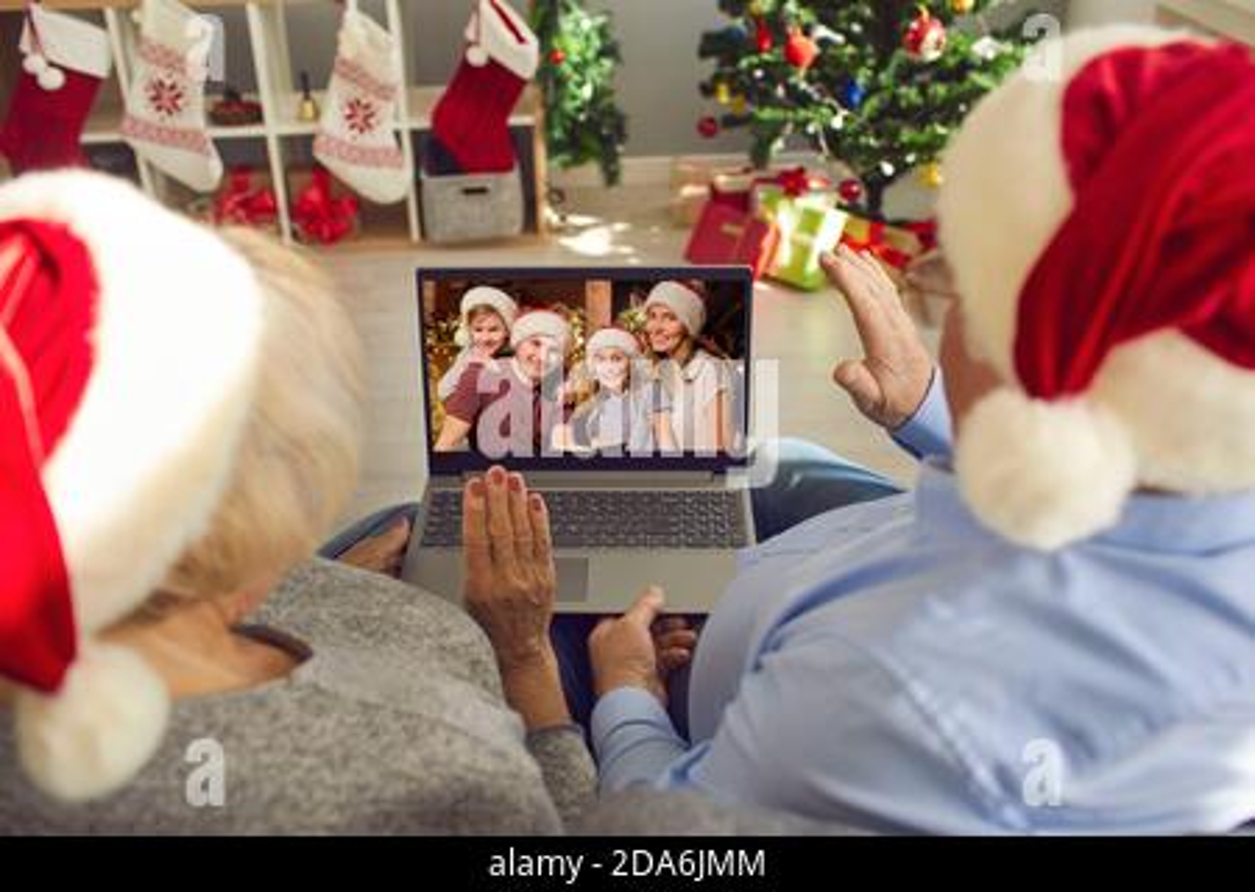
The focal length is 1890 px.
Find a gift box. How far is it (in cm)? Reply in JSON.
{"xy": [801, 232], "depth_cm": 345.5}
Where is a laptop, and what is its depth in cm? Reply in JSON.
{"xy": [592, 422], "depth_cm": 189.6}
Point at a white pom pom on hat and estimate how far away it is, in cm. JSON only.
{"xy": [1044, 466], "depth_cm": 116.6}
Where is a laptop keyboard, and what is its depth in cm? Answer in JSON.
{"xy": [614, 519], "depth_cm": 188.6}
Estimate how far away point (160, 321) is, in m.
1.183
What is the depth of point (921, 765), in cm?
123.8
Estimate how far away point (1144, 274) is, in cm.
114.4
